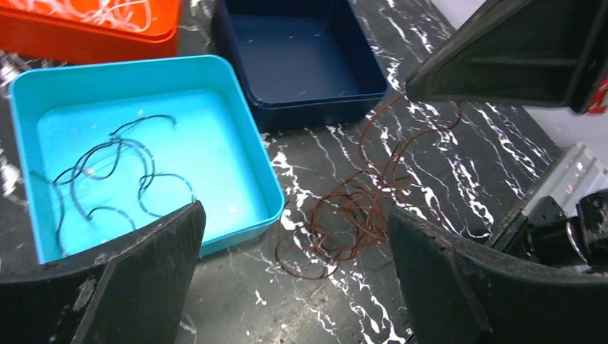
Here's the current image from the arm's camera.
which of the red tray seen at x=86, y=39 and point x=422, y=254 does the camera see from farther away
Answer in a sentence. That's the red tray seen at x=86, y=39.
Find the depth of point x=359, y=210. No need to be exact. Answer in a sentence. It's about 0.37 m away.
I'd like the distance from the camera to point x=409, y=191. No need to be exact. Answer in a sentence. It's roughly 0.41 m from the lens.
Point x=309, y=282 and point x=589, y=265: how much farther off is the second one? No need to be exact. Tell me briefly. 0.06 m behind.
Kindly provide the distance between point x=422, y=254 and the red tray seen at x=86, y=39. No need to be exact. Tell me briefly. Straight line: 0.35 m.
Estimate, in the real 3D scene, the distance from point x=85, y=135 to point x=589, y=265. No need to be exact. Answer in a sentence. My estimate is 0.59 m.
